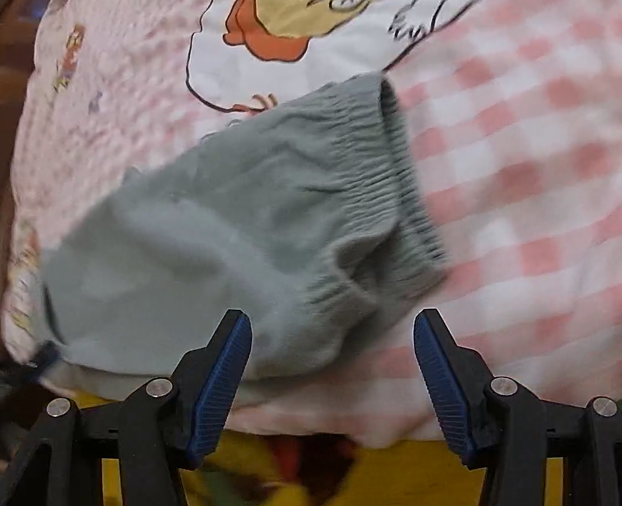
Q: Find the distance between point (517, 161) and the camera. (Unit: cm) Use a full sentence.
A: The camera sees point (517, 161) at a depth of 13.6 centimetres.
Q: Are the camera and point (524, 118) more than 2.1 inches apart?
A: yes
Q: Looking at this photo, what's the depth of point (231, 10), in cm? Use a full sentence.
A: From the lens, point (231, 10) is about 31.4 centimetres away.
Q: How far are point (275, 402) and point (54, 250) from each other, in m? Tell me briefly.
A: Straight-line distance, point (275, 402) to point (54, 250): 0.362 metres.
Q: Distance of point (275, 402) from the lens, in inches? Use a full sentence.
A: In camera coordinates, point (275, 402) has a depth of 8.1 inches.
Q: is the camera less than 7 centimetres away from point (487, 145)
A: no
